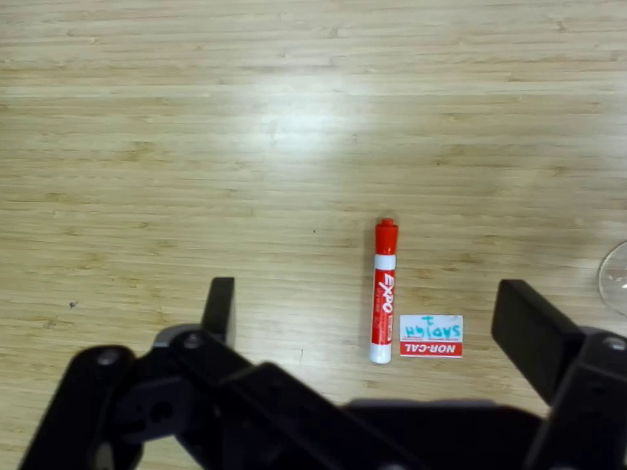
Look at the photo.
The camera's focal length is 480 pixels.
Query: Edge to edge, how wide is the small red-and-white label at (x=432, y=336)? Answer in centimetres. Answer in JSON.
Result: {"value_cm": 5.2}
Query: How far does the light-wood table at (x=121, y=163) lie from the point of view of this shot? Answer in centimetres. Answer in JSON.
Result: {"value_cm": 42.4}
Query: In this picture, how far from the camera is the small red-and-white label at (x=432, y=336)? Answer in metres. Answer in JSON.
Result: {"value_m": 0.407}
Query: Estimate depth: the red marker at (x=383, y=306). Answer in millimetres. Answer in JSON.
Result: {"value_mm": 389}
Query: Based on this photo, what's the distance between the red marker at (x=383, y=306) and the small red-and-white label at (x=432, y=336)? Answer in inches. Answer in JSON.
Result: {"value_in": 2.2}
